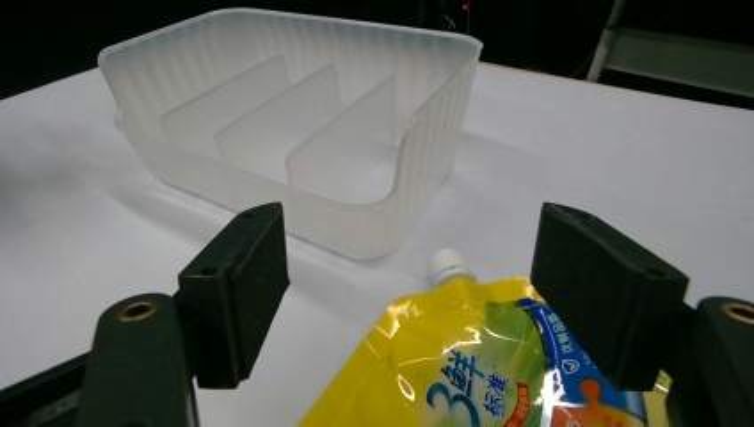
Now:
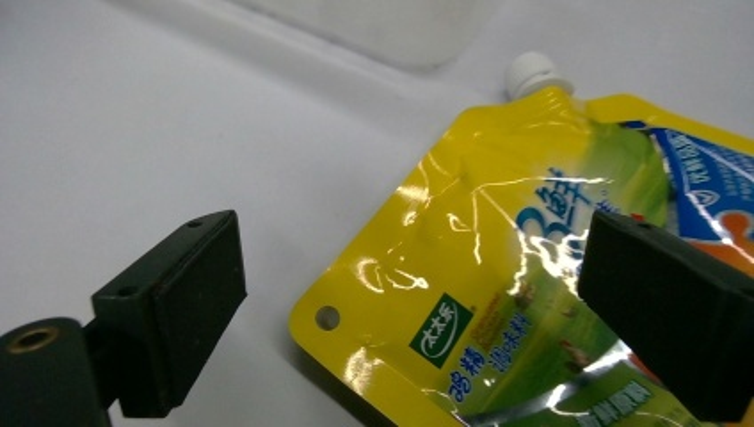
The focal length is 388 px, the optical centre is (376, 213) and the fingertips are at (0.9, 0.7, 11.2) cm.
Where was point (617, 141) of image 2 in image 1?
[506, 320]
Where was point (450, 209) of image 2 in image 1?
[378, 385]
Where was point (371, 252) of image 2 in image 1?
[319, 425]
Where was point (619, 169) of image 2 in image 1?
[505, 346]
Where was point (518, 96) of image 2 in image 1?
[436, 284]
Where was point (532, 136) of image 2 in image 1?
[441, 321]
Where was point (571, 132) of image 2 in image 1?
[469, 317]
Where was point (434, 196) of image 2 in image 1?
[367, 375]
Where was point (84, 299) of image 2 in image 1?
out of view
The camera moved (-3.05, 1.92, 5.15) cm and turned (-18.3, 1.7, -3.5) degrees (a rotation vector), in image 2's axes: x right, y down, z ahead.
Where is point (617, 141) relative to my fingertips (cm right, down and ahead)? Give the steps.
Same point in image 1: (506, 320)
Lens distortion: small
Corrected for the turn = (506, 320) rotated by (18.3, -1.7, 3.5) degrees = (486, 200)
Parallax in x = 486 - 617 = -131 px
Pixels from centre = 486 - 376 = 110 px
Depth = (focal length · move right - pixels from centre · move ahead) / parallax = (388 · (-3.05) - 110 · 5.15) / (-131) = (-1183.4 - 566.5) / (-131) = -1749.9 / (-131) = 13.4 cm
Right of the camera = (x - centre x) · depth / focal length = (617 - 376) · 13.4 / 388 = 8.3 cm
Down from the camera = (y - centre y) · depth / focal length = (141 - 213) · 13.4 / 388 = -2.5 cm
Offset = (right, down, depth) - fingertips = (8.3, -2.5, 13.4) - (0.9, 0.7, 11.2) = (7.4, -3.2, 2.2) cm
Between the fingers? no
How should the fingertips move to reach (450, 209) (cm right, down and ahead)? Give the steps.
Same point in image 1: (378, 385)
Lens distortion: small
Corrected for the turn = (378, 385) rotated by (18.3, -1.7, 3.5) degrees = (361, 251)
Parallax in x = 361 - 450 = -89 px
Pixels from centre = 361 - 376 = -15 px
Depth = (focal length · move right - pixels from centre · move ahead) / parallax = (388 · (-3.05) - (-15) · 5.15) / (-89) = (-1183.4 - (-77.25)) / (-89) = -1106.15 / (-89) = 12.4 cm
Right of the camera = (x - centre x) · depth / focal length = (450 - 376) · 12.4 / 388 = 2.4 cm
Down from the camera = (y - centre y) · depth / focal length = (209 - 213) · 12.4 / 388 = -0.1 cm
Offset = (right, down, depth) - fingertips = (2.4, -0.1, 12.4) - (0.9, 0.7, 11.2) = (1.5, -0.8, 1.2) cm
Between the fingers? maybe
